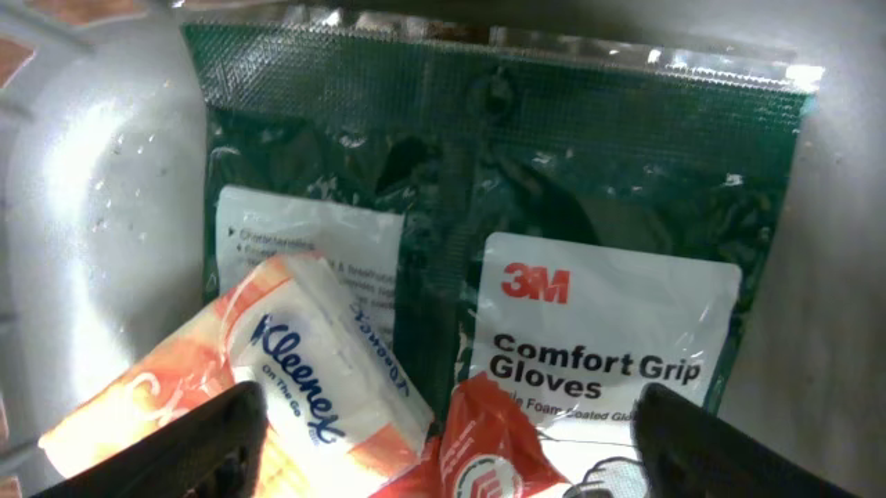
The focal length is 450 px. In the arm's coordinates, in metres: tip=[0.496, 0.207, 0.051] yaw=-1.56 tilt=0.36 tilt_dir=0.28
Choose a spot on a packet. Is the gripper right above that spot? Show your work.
Packet: at (284, 336)
Spot straight below the gripper: (446, 393)
Error right in the picture ≈ -0.034 m
Error up in the picture ≈ 0.015 m
Picture right, in the arm's axes = (cos(yaw), sin(yaw)) = (cos(-1.56), sin(-1.56)) = (0.011, -1.000)
Picture up, in the arm's axes = (-sin(yaw), cos(yaw)) = (1.000, 0.011)
Move = error right * picture right + error up * picture up = -0.034 * (0.011, -1.000) + 0.015 * (1.000, 0.011) = (0.015, 0.034) m
Goal = tip + move = (0.496, 0.207) + (0.015, 0.034) = (0.511, 0.241) m
Distance to move = sqrt(0.015^2 + 0.034^2) = 0.037 m
Lined up (within 0.02 m)? 0.037 >= 0.02, so no
